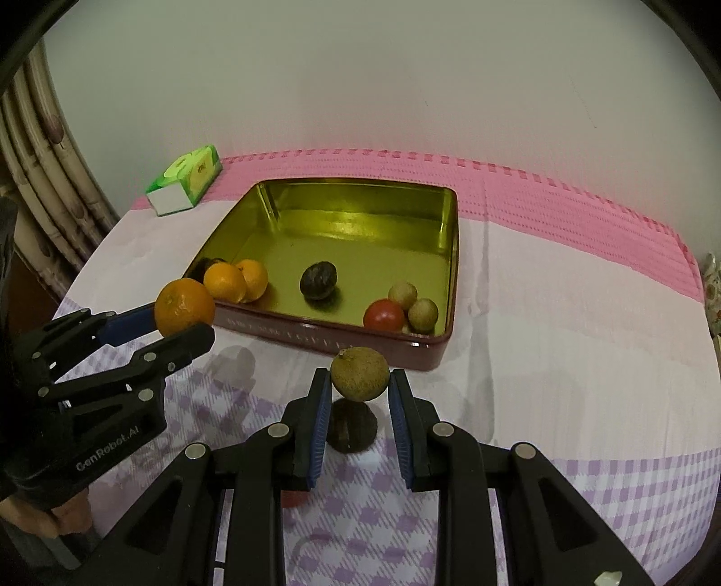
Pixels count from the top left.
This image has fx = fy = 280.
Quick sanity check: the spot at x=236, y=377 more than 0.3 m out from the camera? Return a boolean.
false
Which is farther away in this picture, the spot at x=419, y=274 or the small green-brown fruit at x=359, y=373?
The spot at x=419, y=274 is the more distant one.
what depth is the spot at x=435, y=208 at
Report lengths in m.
Close to 0.278 m.
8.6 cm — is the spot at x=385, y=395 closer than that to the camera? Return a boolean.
false
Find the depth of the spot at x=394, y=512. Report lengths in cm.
The depth is 15.0 cm.
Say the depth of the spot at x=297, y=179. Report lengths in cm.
The depth is 29.7 cm.
